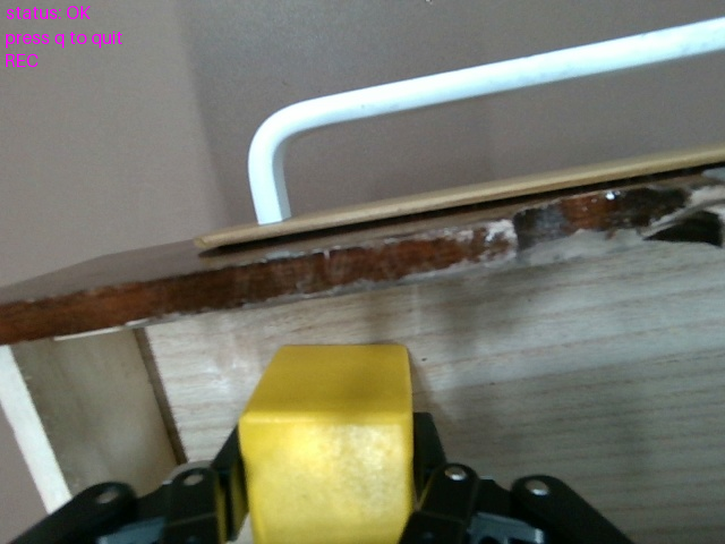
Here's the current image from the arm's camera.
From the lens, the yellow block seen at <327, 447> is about 4.8 in away.
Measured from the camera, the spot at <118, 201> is 10.6 in away.
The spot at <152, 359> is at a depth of 6.7 in.
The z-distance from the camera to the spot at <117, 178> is 10.4 in.
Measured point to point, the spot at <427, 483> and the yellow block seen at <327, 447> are 1.1 in apart.
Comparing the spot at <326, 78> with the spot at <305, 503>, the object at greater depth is the spot at <326, 78>.
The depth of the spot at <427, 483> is 4.6 in.
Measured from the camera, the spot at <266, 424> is 4.8 in away.
